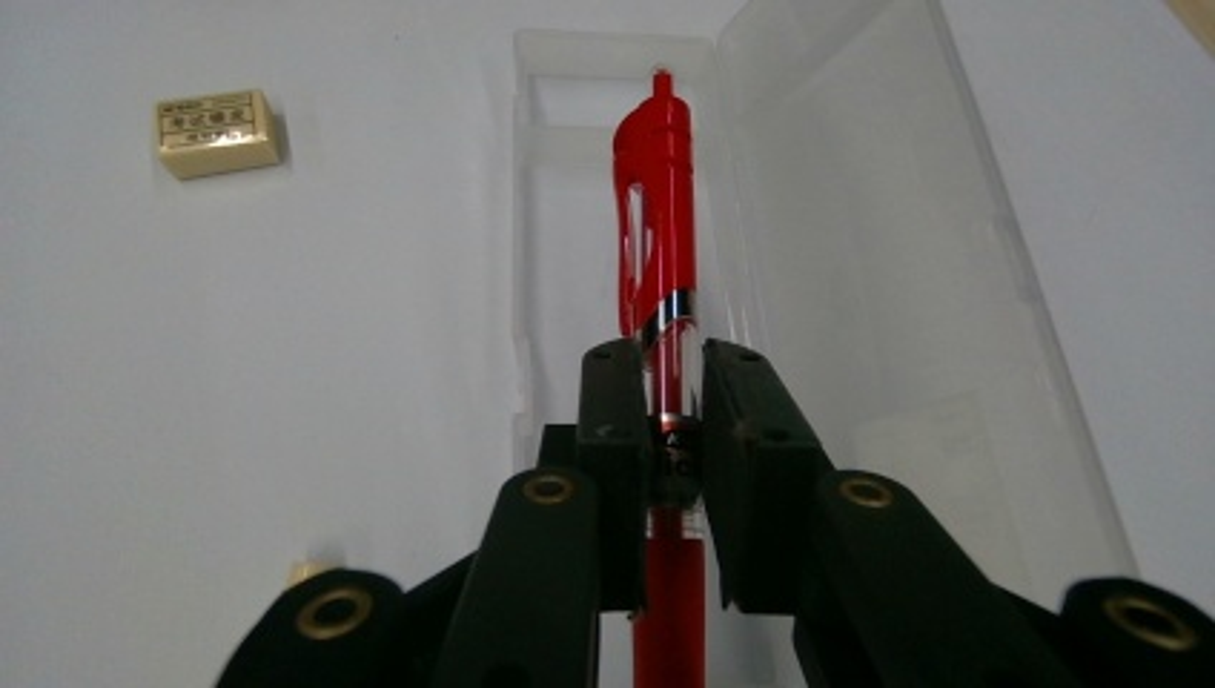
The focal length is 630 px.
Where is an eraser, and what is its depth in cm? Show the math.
Location: (216, 133)
Edges: (210, 96), (221, 169)
Size in the image = √((221 - 210)² + (169 - 96)²) = 74 px
Real size ≈ 2.4 cm
Distance = focal length · real size / size in the image = 630 · 2.4 / 74 = 20.4 cm
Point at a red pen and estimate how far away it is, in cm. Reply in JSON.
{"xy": [651, 144], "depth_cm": 10.1}
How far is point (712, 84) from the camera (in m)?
0.240
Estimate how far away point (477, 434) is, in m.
0.182
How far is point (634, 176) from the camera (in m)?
0.104
